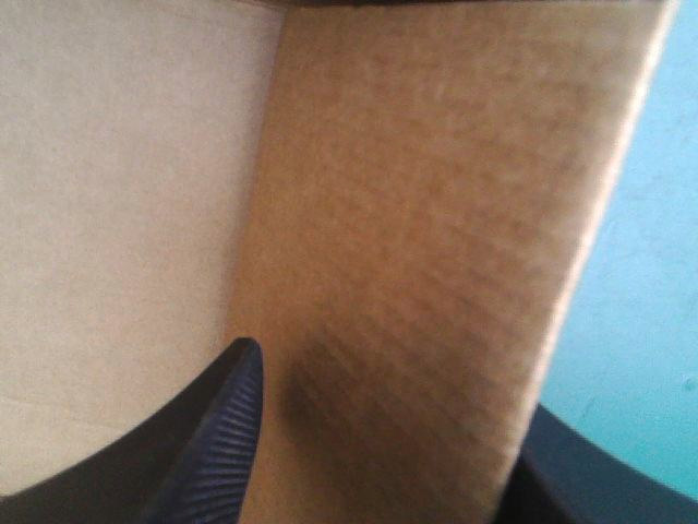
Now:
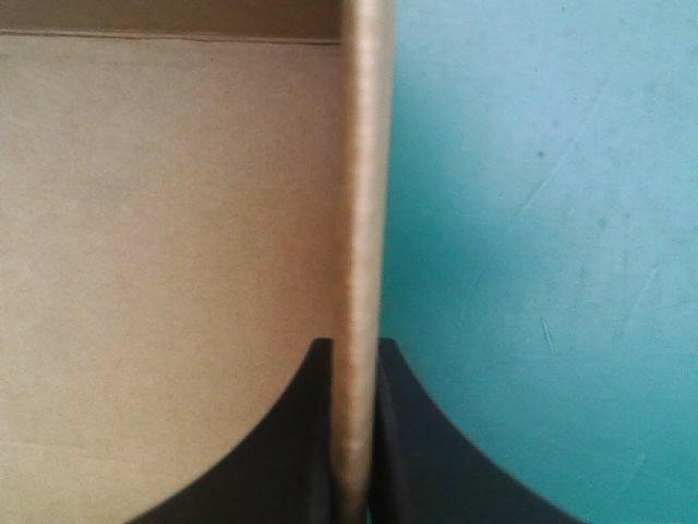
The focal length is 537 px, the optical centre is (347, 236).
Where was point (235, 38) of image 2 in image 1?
out of view
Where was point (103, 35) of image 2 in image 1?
out of view
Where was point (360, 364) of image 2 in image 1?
moved
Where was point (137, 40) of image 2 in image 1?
out of view
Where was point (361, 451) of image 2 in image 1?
moved
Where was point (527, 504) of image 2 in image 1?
on the gripper
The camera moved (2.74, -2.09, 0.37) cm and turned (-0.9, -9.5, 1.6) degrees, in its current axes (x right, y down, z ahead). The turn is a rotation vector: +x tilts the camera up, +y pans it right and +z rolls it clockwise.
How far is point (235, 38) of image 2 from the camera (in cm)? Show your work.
In image 1: out of view, so can't triangulate
Estimated depth ≈ 15.0 cm
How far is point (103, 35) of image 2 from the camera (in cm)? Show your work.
In image 1: out of view, so can't triangulate
Estimated depth ≈ 15.6 cm
